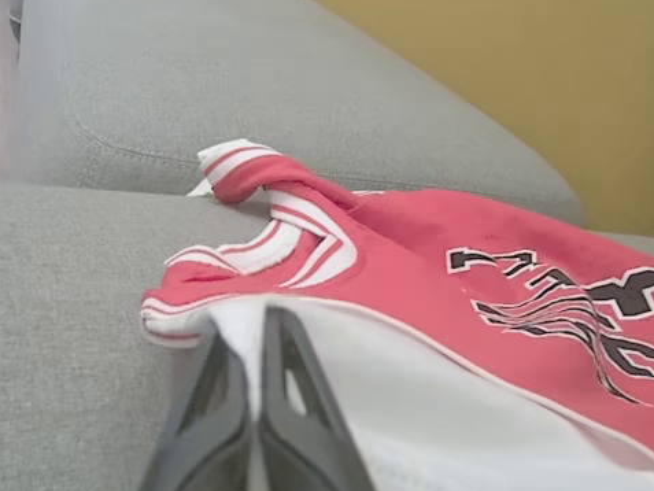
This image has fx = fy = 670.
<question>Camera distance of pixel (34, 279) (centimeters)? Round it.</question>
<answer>About 25cm from the camera.</answer>
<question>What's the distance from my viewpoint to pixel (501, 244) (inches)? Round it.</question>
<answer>The depth is 15in.</answer>
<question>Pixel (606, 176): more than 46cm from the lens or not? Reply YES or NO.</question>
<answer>YES.</answer>
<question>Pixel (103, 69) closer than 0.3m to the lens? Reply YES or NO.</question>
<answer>NO.</answer>
